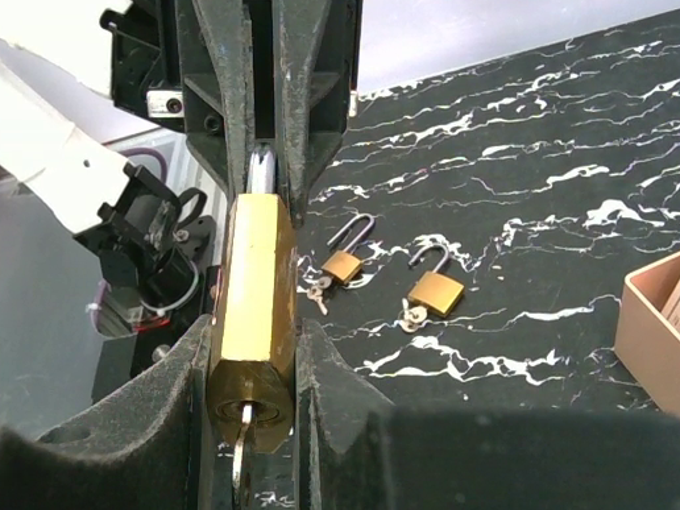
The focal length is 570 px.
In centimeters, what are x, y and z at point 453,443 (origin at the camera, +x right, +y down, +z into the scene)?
(0.7, 1.1, 3.4)

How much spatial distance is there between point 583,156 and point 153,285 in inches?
16.52

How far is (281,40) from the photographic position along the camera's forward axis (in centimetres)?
15.9

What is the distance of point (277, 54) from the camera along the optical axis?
0.521 ft

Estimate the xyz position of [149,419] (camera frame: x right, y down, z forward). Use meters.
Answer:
(-0.027, 0.023, 0.079)

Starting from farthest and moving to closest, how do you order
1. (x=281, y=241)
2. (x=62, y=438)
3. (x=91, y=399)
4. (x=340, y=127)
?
(x=91, y=399) > (x=340, y=127) > (x=281, y=241) > (x=62, y=438)

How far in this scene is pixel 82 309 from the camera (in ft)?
2.002

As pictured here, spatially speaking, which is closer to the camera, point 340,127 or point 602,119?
point 340,127

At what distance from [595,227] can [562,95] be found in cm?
17.9

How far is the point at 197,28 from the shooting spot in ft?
0.613

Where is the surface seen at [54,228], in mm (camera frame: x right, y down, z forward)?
(-376, -35, 719)

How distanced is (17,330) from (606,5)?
2.516 feet

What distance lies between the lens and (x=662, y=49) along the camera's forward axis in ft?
2.008

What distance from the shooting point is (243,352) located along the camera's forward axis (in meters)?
0.100

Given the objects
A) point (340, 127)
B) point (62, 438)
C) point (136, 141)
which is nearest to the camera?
point (62, 438)

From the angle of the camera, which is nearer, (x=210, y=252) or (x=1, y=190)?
(x=210, y=252)

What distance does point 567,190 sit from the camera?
53.3 centimetres

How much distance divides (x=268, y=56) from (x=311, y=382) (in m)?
0.118

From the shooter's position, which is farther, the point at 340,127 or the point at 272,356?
the point at 340,127

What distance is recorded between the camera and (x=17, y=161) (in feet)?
1.378

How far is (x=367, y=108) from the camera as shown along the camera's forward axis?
687 millimetres

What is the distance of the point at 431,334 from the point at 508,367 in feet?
0.213

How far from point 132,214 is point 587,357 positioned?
0.375m
